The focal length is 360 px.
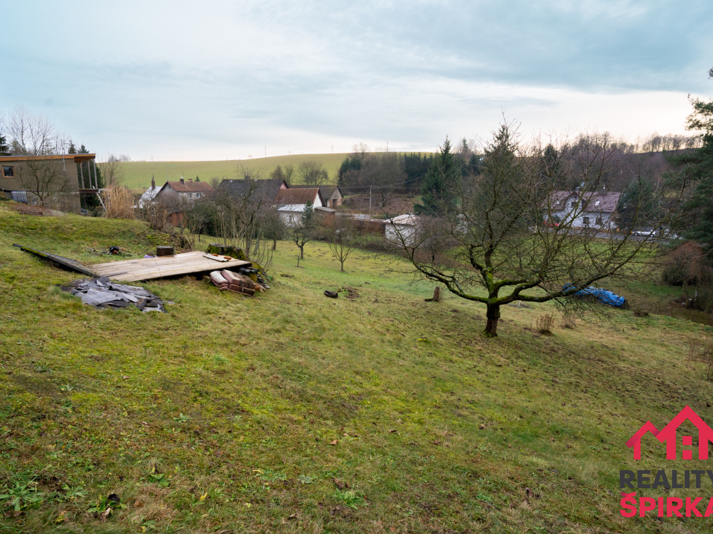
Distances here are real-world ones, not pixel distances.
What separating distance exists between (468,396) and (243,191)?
21428 mm

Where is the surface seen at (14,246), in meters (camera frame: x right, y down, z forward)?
(-8.71, -0.53, 8.83)

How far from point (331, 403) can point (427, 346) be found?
4793 mm

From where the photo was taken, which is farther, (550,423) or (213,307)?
(213,307)

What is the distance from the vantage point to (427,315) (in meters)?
13.0

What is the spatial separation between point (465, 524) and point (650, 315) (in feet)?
68.2

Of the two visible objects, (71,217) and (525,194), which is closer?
(525,194)

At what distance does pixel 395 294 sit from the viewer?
16.8m

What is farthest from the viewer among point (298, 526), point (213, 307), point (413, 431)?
point (213, 307)

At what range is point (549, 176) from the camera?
9.38 meters

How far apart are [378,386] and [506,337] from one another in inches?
269

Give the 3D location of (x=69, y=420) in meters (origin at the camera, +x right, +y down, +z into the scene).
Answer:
(-2.72, 1.46, 3.31)

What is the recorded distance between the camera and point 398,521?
3.31 metres

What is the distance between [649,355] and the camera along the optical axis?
1221 centimetres

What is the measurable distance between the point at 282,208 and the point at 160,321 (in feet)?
145

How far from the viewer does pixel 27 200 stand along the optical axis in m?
24.6

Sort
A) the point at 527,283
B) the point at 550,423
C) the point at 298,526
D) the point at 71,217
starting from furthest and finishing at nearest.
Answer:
the point at 71,217 → the point at 527,283 → the point at 550,423 → the point at 298,526

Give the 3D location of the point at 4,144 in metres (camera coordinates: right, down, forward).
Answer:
(-35.93, -12.48, 35.37)

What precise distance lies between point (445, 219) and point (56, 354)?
38.7ft

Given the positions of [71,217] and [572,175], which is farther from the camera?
[71,217]

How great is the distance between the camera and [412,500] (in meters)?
3.66

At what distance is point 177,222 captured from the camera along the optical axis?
35938 millimetres

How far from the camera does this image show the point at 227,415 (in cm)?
435
